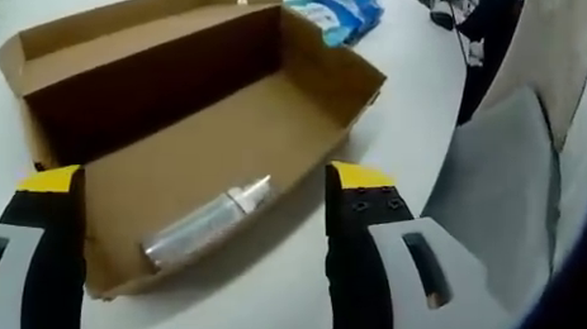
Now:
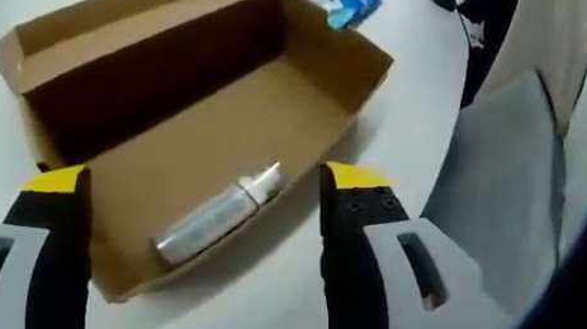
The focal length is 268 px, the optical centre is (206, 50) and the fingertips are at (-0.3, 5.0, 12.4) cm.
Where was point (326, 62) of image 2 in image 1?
[321, 78]
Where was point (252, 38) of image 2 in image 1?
[249, 53]
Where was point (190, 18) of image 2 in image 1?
[189, 32]
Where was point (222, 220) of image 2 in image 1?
[211, 228]
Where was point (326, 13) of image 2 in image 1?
[322, 31]
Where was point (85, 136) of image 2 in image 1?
[83, 140]
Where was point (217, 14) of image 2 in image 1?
[215, 29]
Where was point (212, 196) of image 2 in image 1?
[202, 204]
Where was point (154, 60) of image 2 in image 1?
[151, 70]
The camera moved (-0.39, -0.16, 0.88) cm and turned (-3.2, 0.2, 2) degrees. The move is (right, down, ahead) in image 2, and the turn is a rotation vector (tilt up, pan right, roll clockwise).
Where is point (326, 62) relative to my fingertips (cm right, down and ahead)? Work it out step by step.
In image 1: (321, 78)
Lens distortion: small
Without the rotation = (321, 78) rotated by (3.2, -0.2, -2) degrees = (320, 59)
Shift in x = 320 - 326 = -6 px, too small to triangulate
Depth ≈ 28.6 cm
Right of the camera ≈ 13.8 cm
Down from the camera ≈ 1.4 cm
From the fingertips = (right, down, depth) - fingertips = (13.8, 1.4, 28.6) - (-0.3, 5.0, 12.4) = (14.1, -3.6, 16.2) cm
Would closing now pinch that exact spot? no
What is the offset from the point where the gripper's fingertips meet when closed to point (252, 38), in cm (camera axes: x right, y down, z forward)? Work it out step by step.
In image 1: (249, 53)
Lens distortion: small
Without the rotation = (249, 53) rotated by (3.2, -0.2, -2) degrees = (248, 37)
Shift in x = 248 - 252 = -4 px, too small to triangulate
Depth ≈ 30.7 cm
Right of the camera = (x - centre x) · depth / focal length = (252 - 206) · 30.7 / 268 = 5.3 cm
Down from the camera = (y - centre y) · depth / focal length = (38 - 50) · 30.7 / 268 = -1.4 cm
From the fingertips = (right, down, depth) - fingertips = (5.3, -1.4, 30.7) - (-0.3, 5.0, 12.4) = (5.6, -6.4, 18.3) cm
Would closing now pinch that exact spot? no
